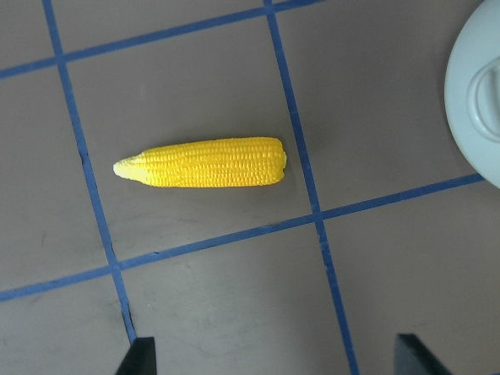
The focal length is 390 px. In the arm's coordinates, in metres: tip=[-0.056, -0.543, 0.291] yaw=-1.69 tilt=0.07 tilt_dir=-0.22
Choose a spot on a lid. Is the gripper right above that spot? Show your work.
Lid: pixel (478, 67)
Where the gripper would land: (250, 244)
Offset right in the image ≈ 0.206 m
Offset up in the image ≈ 0.172 m
Image right, in the arm's axes = (cos(yaw), sin(yaw)) = (cos(-1.69), sin(-1.69)) = (-0.119, -0.993)
Image up, in the arm's axes = (-sin(yaw), cos(yaw)) = (0.993, -0.119)
Move = offset right × image right + offset up × image up = 0.206 × (-0.119, -0.993) + 0.172 × (0.993, -0.119) = (0.146, -0.225) m
Goal = tip + move = (-0.056, -0.543) + (0.146, -0.225) = (0.090, -0.768) m
Length of the move = √(0.146² + (-0.225)²) = 0.268 m
Lined up (within 0.02 m)? 0.268 ≥ 0.02, so no
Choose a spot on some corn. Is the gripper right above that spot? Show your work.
Corn: pixel (234, 162)
Where the gripper would land: (250, 244)
Offset right in the image ≈ -0.017 m
Offset up in the image ≈ 0.090 m
Image right, in the arm's axes = (cos(yaw), sin(yaw)) = (cos(-1.69), sin(-1.69)) = (-0.119, -0.993)
Image up, in the arm's axes = (-sin(yaw), cos(yaw)) = (0.993, -0.119)
Move = offset right × image right + offset up × image up = -0.017 × (-0.119, -0.993) + 0.090 × (0.993, -0.119) = (0.091, 0.006) m
Goal = tip + move = (-0.056, -0.543) + (0.091, 0.006) = (0.035, -0.537) m
Length of the move = √(0.091² + 0.006²) = 0.091 m
Lined up (within 0.02 m)? 0.091 ≥ 0.02, so no
